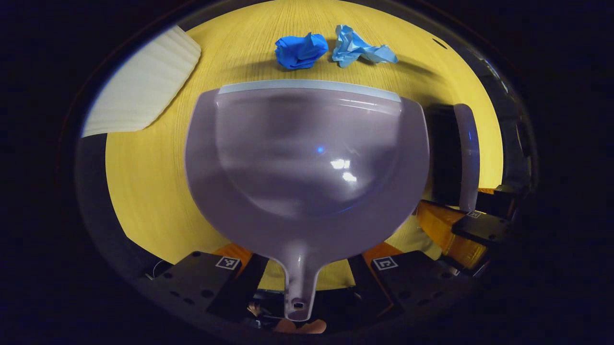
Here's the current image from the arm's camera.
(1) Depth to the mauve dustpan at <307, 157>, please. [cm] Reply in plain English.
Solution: The range from the camera to the mauve dustpan at <307, 157> is 14.5 centimeters.
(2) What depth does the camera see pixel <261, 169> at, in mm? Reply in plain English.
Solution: Pixel <261, 169> is at a depth of 146 millimeters.
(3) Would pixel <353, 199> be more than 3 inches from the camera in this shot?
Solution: Yes
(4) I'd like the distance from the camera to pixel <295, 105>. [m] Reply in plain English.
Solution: The estimated depth of pixel <295, 105> from the camera is 0.137 meters.
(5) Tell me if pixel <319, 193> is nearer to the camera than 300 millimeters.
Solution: Yes
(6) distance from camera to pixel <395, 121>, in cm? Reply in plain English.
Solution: The camera is separated from pixel <395, 121> by 13.8 centimeters.
